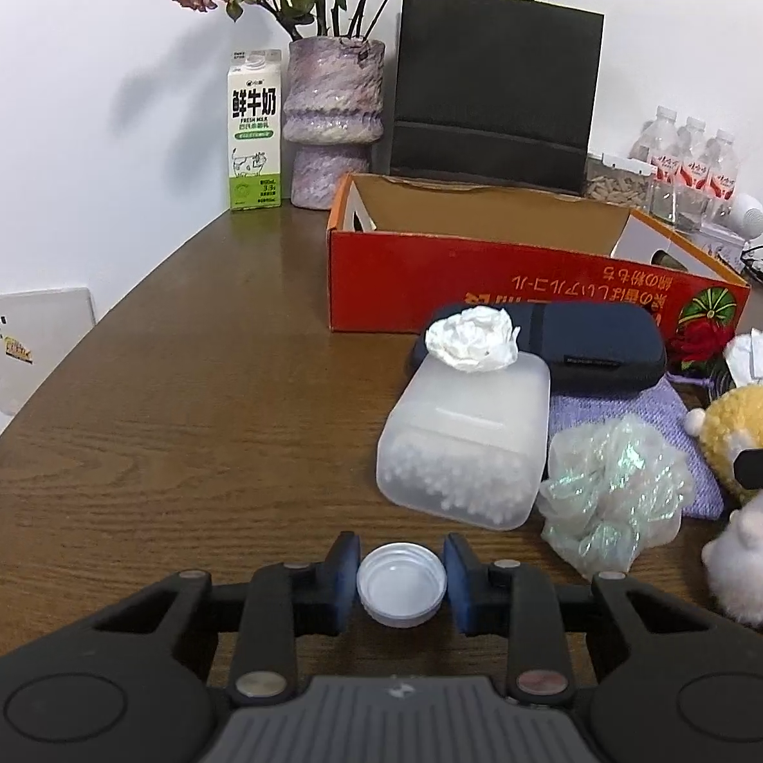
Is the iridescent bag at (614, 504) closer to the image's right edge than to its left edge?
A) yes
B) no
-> A)
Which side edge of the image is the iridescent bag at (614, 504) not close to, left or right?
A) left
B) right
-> A)
